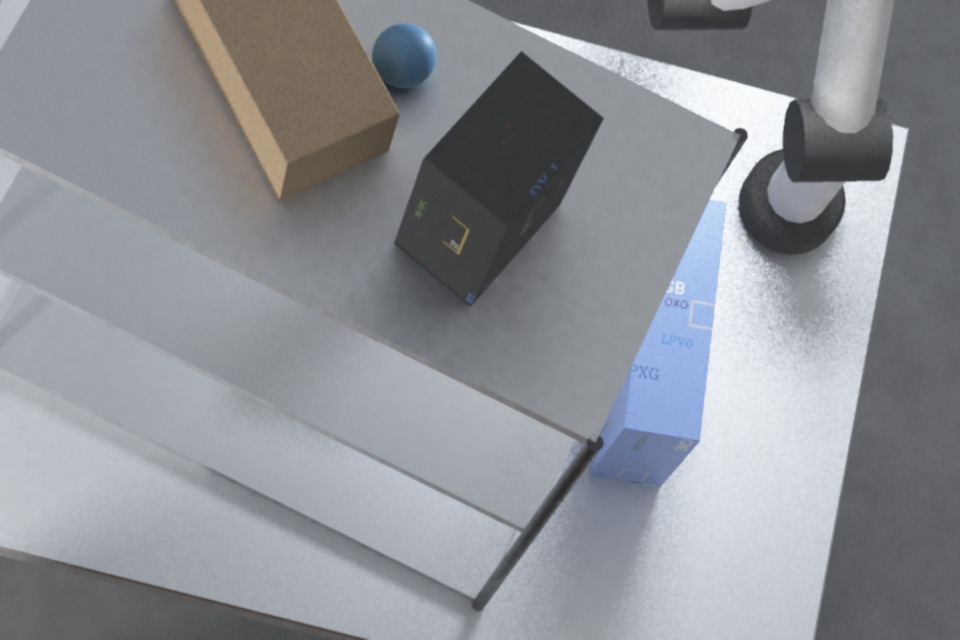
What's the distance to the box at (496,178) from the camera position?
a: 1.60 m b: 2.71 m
a
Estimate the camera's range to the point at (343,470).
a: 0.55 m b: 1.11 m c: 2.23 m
c
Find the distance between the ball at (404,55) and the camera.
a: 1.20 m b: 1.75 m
b
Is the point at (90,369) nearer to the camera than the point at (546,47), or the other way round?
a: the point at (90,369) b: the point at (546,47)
b
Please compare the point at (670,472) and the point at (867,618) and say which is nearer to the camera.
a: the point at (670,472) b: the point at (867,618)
a
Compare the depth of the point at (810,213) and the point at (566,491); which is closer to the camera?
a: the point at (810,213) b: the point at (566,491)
b
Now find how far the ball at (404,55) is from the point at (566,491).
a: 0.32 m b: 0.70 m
a
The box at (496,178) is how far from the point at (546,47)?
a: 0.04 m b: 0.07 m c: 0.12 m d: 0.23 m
d
